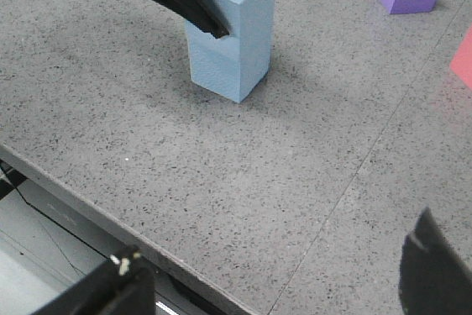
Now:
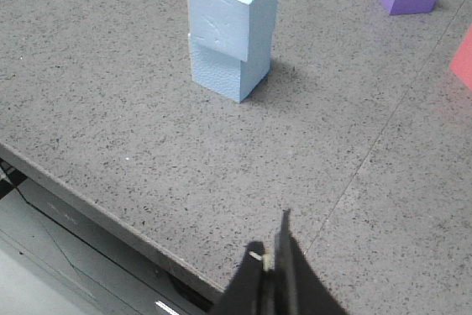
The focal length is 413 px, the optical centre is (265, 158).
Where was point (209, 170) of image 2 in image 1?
[209, 171]
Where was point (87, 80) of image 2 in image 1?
[87, 80]
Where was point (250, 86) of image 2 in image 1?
[250, 86]
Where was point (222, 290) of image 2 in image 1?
[221, 291]
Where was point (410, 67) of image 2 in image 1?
[410, 67]
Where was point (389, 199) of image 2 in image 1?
[389, 199]
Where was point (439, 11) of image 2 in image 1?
[440, 10]
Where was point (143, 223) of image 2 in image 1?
[142, 223]
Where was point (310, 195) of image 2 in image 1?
[310, 195]
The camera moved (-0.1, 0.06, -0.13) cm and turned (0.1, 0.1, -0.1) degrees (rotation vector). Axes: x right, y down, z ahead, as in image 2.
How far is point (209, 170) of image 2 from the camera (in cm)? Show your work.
In image 1: (209, 171)
Lens distortion: small
Without the rotation = (209, 171) rotated by (-0.1, -0.1, 0.1) degrees = (208, 172)
Disparity in y = 172 - 170 = 2 px, too small to triangulate
Estimated depth ≈ 37.0 cm
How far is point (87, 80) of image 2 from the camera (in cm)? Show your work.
In image 1: (87, 80)
Lens distortion: small
Without the rotation = (87, 80) rotated by (-0.1, -0.1, 0.1) degrees = (86, 80)
Disparity in x = 86 - 87 = -1 px, too small to triangulate
Estimated depth ≈ 42.7 cm
